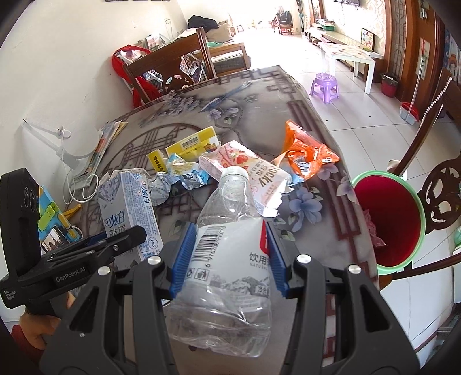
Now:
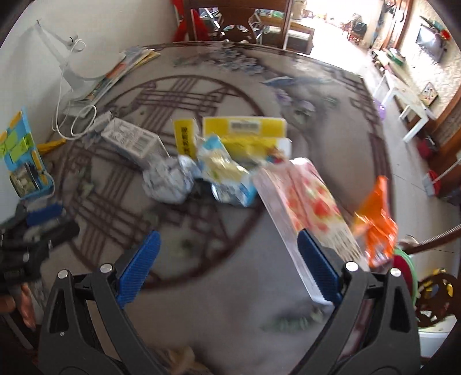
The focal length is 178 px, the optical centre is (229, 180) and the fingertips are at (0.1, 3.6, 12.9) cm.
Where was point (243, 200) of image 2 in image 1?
[200, 180]
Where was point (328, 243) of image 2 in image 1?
[250, 173]
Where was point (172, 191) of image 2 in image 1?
[158, 191]
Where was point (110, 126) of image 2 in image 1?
[111, 177]
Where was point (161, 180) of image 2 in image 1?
[150, 188]
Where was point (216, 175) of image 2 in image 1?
[177, 171]
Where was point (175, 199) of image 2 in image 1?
[162, 196]
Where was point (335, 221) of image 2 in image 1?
[252, 161]
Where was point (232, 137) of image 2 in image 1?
[184, 150]
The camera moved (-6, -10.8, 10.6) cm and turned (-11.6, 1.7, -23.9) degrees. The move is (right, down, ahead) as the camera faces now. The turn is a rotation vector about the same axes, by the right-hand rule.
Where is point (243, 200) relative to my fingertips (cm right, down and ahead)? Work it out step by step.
Same point in image 1: (200, 180)
Lens distortion: small
Corrected for the turn = (200, 180) rotated by (11.6, -1.7, 23.9) degrees = (204, 131)
Parallax in y = 131 - 200 = -69 px
Pixels from centre = 131 - 180 = -49 px
Depth = (focal length * move down - pixels from centre * move ahead) / parallax = (178 * (-10.8) - (-49) * 10.6) / (-69) = (-1922.4 - (-519.4)) / (-69) = -1403 / (-69) = 20.3 cm
Right of the camera = (x - centre x) * depth / focal length = (243 - 229) * 20.3 / 178 = 1.6 cm
Down from the camera = (y - centre y) * depth / focal length = (200 - 180) * 20.3 / 178 = 2.3 cm
Offset = (right, down, depth) - fingertips = (1.6, 2.3, 20.3) - (0.1, 3.6, 12.9) = (1.5, -1.3, 7.4) cm
Is that point where the fingertips would close? no
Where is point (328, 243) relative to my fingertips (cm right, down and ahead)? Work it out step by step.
Same point in image 1: (250, 173)
Lens distortion: too large to triangulate
Depth by eye ≈ 14.3 cm
Right of the camera ≈ 9.5 cm
Down from the camera ≈ 6.0 cm
Offset = (right, down, depth) - fingertips = (9.5, 6.0, 14.3) - (0.1, 3.6, 12.9) = (9.4, 2.4, 1.4) cm
Is that point where the fingertips would close? no
